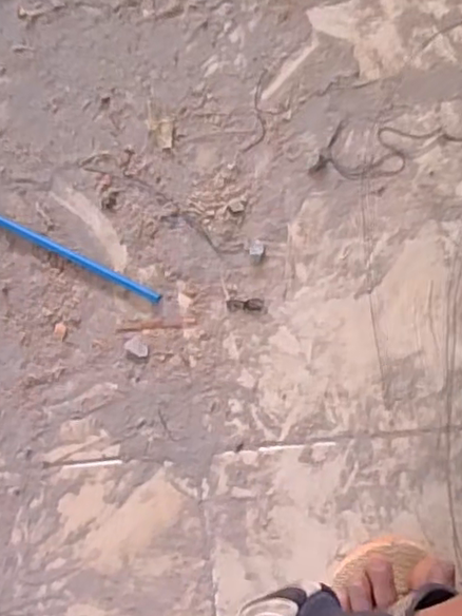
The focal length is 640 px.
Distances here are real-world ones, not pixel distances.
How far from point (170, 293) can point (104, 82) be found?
0.171m

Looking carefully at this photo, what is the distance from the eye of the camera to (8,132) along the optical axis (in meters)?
0.509

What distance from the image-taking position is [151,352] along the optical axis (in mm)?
495

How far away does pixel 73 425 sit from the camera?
1.657 feet

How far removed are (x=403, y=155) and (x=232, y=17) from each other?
163mm

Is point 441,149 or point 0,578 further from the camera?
point 0,578

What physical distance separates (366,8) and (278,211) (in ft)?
0.508

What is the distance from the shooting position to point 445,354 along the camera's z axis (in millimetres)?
458

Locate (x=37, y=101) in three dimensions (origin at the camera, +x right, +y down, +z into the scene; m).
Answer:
(-0.154, -0.163, 0.504)

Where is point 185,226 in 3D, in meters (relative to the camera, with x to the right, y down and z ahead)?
(-0.035, -0.062, 0.488)

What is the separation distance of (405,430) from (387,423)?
0.013 m

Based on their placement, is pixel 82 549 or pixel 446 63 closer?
pixel 446 63

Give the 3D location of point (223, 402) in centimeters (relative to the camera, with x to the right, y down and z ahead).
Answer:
(-0.6, 7.2, 48.6)

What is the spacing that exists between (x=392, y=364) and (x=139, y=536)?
0.236m

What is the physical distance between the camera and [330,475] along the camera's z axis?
0.473m

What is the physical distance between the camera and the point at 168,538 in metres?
0.492

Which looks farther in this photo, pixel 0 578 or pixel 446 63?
pixel 0 578

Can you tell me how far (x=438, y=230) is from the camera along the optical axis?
460 millimetres

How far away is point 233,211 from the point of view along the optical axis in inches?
18.97

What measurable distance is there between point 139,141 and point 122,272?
0.333 ft

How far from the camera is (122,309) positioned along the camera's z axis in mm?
498
